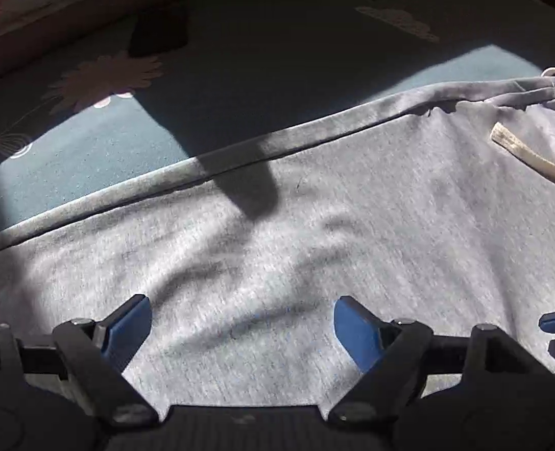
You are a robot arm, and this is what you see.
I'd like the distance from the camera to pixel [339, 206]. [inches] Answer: 10.1 inches
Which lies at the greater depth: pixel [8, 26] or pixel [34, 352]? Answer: pixel [8, 26]
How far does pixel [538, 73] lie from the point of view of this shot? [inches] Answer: 15.0 inches
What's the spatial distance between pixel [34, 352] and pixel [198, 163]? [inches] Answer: 8.1 inches
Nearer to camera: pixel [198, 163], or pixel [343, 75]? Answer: pixel [198, 163]
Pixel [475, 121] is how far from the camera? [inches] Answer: 11.7 inches
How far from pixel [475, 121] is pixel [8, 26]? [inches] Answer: 23.5 inches
